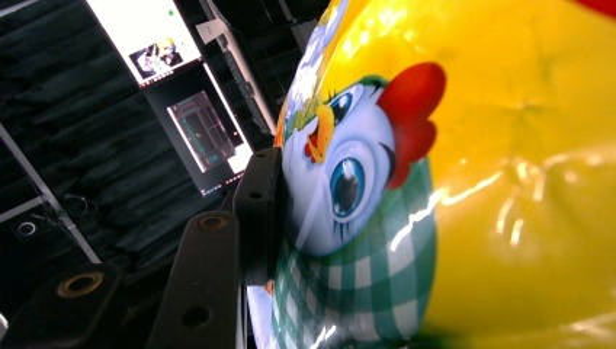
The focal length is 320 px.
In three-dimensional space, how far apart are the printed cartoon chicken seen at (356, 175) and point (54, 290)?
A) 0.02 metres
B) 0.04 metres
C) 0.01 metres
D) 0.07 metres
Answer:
D) 0.07 metres
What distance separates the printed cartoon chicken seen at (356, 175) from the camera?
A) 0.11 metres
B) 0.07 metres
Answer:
B) 0.07 metres
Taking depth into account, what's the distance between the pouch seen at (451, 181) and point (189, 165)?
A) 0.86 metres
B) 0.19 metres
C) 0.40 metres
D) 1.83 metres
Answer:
D) 1.83 metres
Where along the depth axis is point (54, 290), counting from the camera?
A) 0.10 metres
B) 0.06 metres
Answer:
B) 0.06 metres
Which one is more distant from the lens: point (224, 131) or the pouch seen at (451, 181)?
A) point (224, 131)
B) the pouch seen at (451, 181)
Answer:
A) point (224, 131)
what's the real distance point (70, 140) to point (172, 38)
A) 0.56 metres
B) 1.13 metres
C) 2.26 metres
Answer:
B) 1.13 metres
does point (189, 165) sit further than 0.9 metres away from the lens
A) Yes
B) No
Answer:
A) Yes
